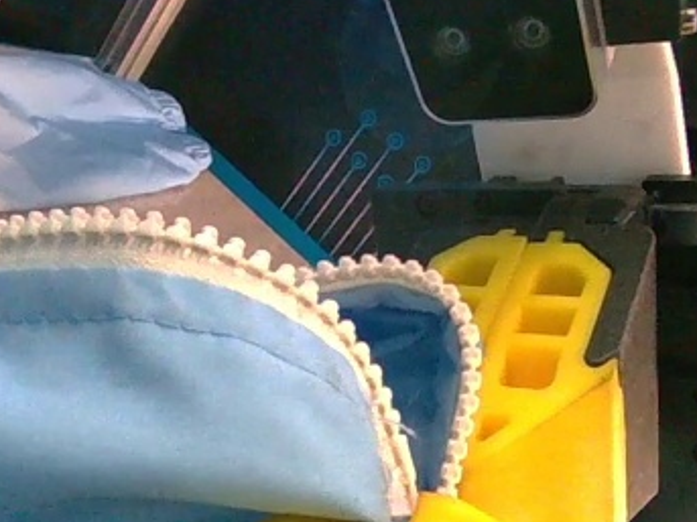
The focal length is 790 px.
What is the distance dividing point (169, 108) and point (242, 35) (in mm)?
154

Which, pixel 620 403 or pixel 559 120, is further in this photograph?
pixel 559 120

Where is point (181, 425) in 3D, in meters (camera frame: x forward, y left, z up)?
(0.081, 0.017, -0.017)

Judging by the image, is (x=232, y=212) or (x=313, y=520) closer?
(x=313, y=520)

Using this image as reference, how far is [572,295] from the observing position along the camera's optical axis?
6.28 inches

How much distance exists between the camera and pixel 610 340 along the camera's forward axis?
140 millimetres

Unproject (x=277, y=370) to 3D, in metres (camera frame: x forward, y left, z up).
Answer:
(0.083, 0.007, -0.011)

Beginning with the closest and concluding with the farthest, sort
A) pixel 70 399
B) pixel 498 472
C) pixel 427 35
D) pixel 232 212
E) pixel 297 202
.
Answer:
1. pixel 70 399
2. pixel 498 472
3. pixel 427 35
4. pixel 232 212
5. pixel 297 202

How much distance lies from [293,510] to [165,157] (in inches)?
26.17

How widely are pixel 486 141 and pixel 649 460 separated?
0.091m

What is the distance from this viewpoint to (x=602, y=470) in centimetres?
13.4

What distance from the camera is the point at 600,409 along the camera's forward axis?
133mm

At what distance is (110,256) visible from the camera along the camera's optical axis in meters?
0.084

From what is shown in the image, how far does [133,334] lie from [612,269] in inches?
4.09

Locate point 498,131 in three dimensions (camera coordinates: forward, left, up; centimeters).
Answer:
(20.1, -3.9, 3.3)

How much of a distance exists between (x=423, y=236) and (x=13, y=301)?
4.91 inches

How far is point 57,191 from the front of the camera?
576 millimetres

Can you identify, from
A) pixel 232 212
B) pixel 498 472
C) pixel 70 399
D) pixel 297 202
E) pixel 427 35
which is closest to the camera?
pixel 70 399

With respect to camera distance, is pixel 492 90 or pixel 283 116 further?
pixel 283 116

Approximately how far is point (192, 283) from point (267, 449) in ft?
0.063

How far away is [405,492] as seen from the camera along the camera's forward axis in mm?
86

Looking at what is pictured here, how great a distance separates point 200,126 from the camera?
0.915 metres

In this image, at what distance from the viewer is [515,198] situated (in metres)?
0.190
